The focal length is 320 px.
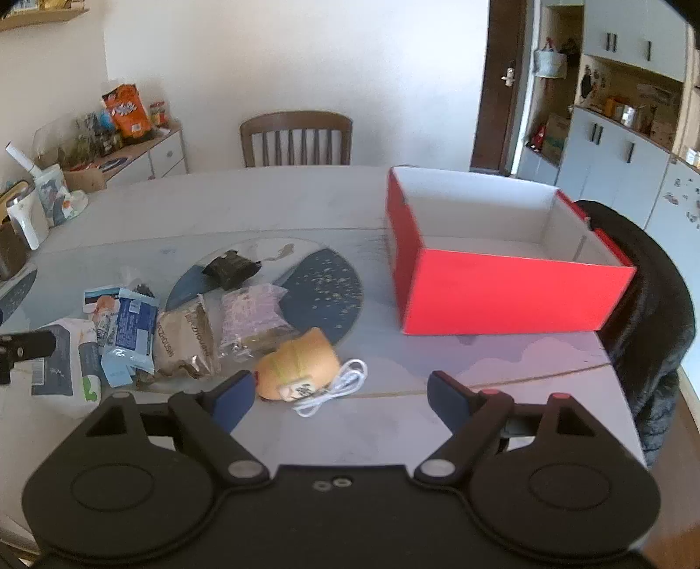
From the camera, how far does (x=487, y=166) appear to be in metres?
2.950

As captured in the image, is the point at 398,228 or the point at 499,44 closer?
the point at 398,228

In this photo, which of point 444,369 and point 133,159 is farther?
point 133,159

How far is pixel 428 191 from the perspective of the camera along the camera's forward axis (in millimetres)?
439

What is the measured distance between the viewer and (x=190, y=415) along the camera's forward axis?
74 mm

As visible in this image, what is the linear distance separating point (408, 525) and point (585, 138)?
2724 mm

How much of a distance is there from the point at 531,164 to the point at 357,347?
3.075 m

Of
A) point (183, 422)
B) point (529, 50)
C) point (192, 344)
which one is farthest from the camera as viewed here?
point (529, 50)

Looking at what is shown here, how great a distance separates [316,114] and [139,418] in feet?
4.334

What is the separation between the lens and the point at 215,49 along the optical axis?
3.112 feet

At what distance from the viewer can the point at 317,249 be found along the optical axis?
0.461 m

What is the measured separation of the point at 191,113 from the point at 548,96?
2963 mm

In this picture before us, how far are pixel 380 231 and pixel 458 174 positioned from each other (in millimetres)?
151

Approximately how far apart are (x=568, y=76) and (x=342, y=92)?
239.3 centimetres

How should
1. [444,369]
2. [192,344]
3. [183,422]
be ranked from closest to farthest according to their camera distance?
[183,422]
[192,344]
[444,369]

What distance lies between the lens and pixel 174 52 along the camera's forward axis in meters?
0.920

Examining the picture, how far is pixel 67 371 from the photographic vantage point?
0.767 ft

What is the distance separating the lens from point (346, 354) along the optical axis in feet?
1.057

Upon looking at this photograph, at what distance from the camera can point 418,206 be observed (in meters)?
0.455

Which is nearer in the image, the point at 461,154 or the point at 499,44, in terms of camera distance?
the point at 461,154

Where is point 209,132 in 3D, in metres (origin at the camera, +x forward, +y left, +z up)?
(1.198, 0.576, 0.720)

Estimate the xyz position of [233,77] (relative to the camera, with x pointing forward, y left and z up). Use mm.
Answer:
(1047, 442, 898)

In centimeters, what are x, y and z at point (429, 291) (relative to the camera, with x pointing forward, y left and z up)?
(29.6, -8.1, 0.7)
